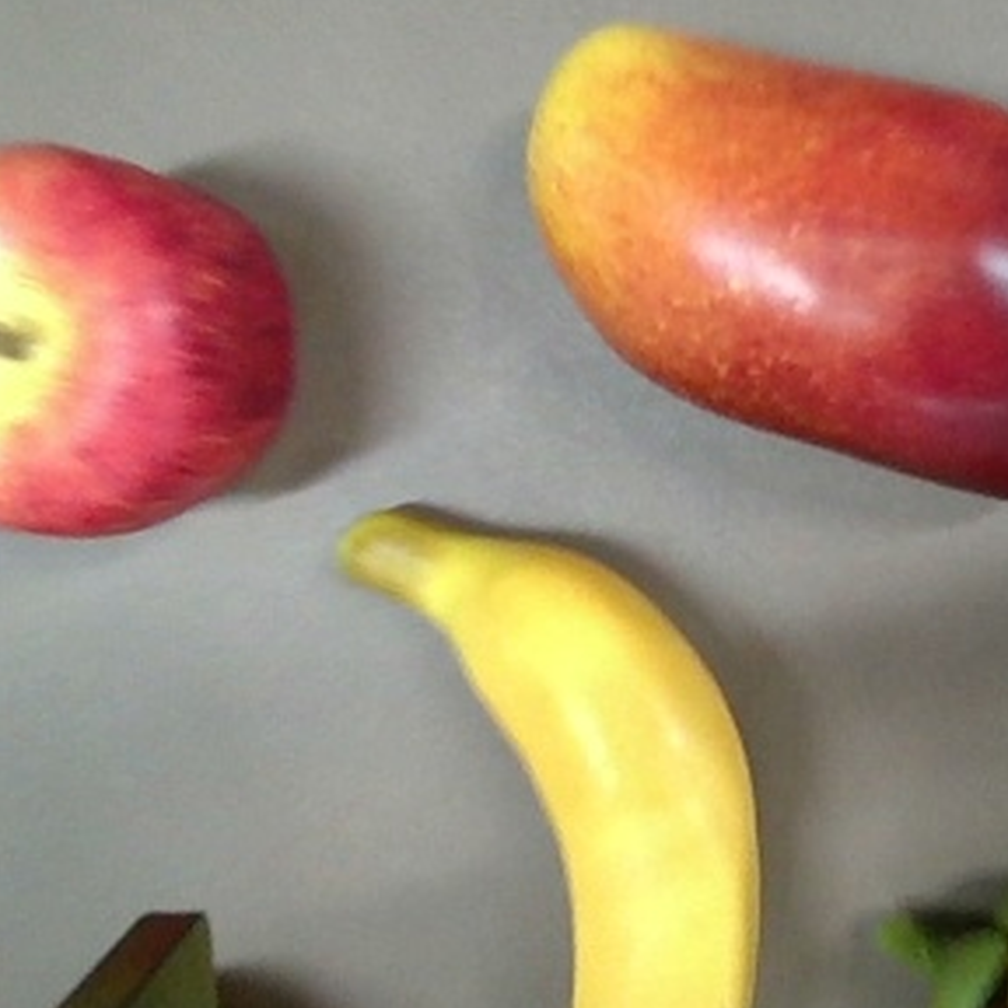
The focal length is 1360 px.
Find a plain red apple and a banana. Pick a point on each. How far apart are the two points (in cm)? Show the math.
Plain red apple: pixel (61, 323), depth ≈ 22.1 cm
Banana: pixel (596, 687), depth ≈ 24.9 cm
Gap in the image plane ≈ 10.7 cm
Depth gap = 24.9 − 22.1 = 2.8 cm
Distance = √(gap in the image plane² + depth gap²) = √(10.7² + 2.8²) = 11.1 cm
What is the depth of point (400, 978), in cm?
29.3
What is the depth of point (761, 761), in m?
0.279
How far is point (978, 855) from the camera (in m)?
0.275
